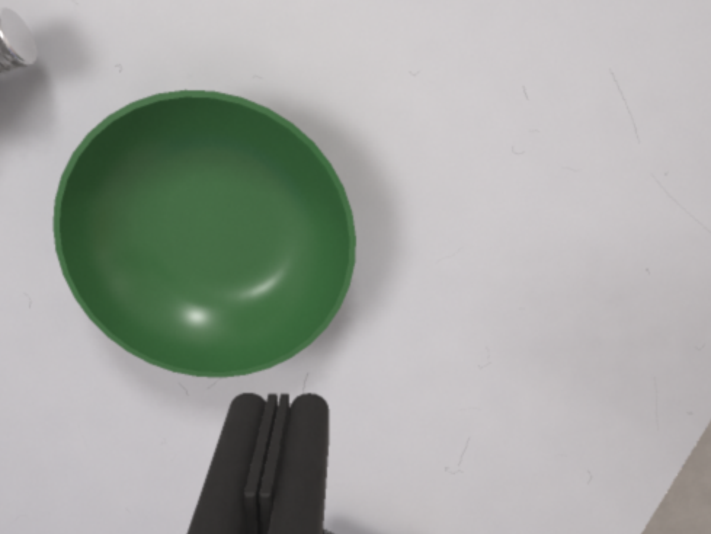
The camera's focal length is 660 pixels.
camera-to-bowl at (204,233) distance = 13.4 inches
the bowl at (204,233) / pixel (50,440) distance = 6.4 inches
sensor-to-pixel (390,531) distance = 16.2 inches
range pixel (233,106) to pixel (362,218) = 3.5 inches
